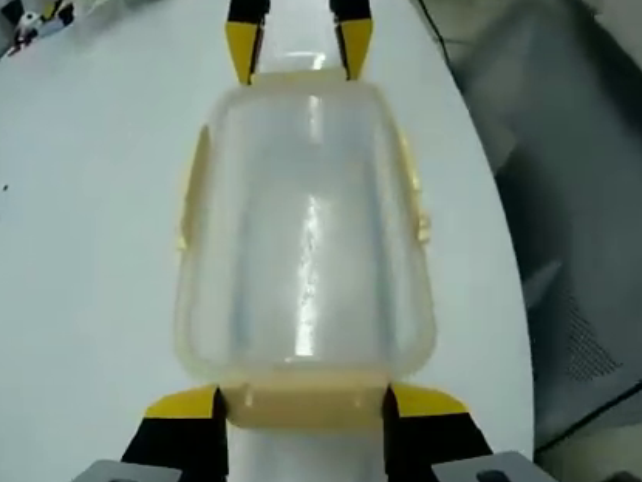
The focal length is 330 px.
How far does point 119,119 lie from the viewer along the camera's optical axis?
1.079 feet

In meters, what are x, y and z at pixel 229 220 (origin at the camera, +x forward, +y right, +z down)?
(0.211, -0.060, -0.014)

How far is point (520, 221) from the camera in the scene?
29.7cm

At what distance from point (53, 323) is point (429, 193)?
0.364m

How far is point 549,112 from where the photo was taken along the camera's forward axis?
0.864 ft

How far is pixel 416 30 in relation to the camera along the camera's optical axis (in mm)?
417

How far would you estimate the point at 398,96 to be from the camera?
1.108 feet

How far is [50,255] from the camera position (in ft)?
0.814

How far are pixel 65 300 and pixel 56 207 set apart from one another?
11.6 centimetres

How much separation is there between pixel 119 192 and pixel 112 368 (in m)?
0.170

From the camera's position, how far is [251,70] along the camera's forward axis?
19.3 cm

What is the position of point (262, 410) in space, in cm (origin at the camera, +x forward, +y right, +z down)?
(10.7, -2.1, 6.2)

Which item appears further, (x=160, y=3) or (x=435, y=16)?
(x=435, y=16)

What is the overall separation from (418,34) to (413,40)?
27mm

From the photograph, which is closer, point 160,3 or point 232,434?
point 232,434

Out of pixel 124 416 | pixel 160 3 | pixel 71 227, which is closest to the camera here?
pixel 124 416

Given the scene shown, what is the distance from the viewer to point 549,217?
0.262 metres

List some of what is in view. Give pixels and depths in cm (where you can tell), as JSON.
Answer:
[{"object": "white worktop", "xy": [34, 311], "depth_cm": 22.2}, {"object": "side latch", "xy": [416, 195]}]
